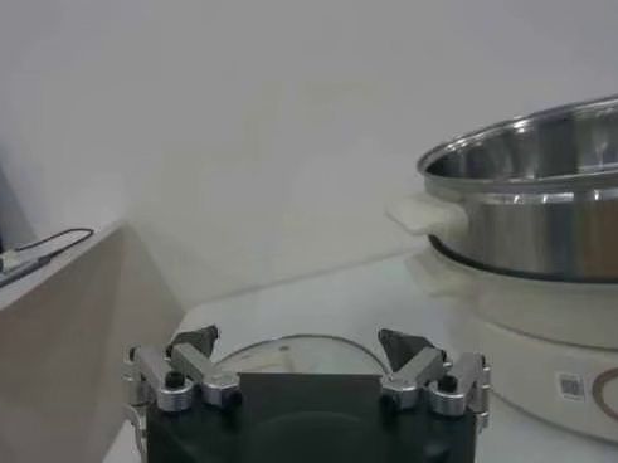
Question: How far from the camera would you say the point at (229, 144) is?
Answer: 716 mm

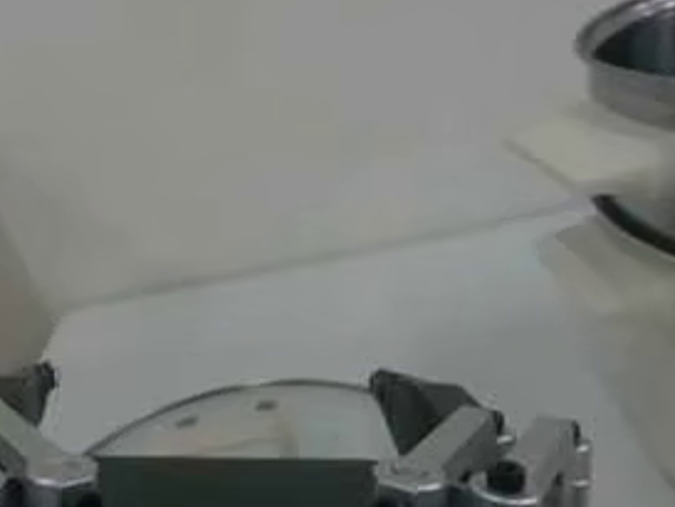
Question: How far from the camera would you say the point at (441, 181) is?
Answer: 753 mm

